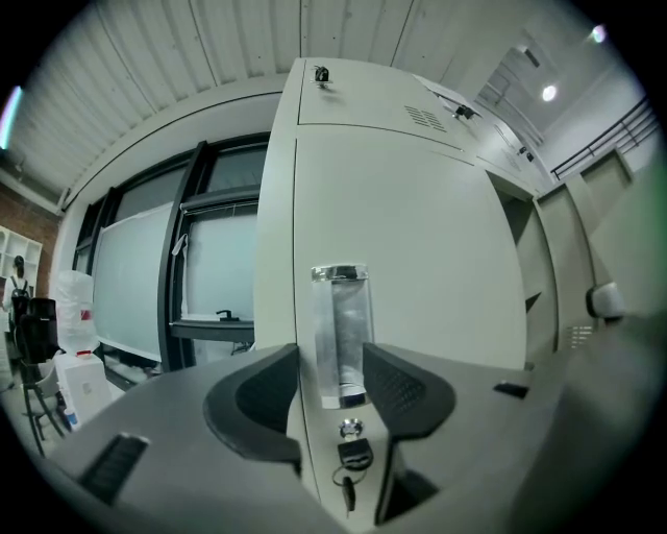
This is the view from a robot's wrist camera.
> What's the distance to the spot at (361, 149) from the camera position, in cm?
about 14.8 centimeters
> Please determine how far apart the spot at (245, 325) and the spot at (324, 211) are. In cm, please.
about 83.7 centimeters
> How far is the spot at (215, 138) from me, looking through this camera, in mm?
about 1005 millimeters
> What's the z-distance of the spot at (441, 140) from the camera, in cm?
about 17.3 centimeters
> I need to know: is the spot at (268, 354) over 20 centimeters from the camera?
no
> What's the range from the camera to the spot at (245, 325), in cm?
about 73.6 centimeters
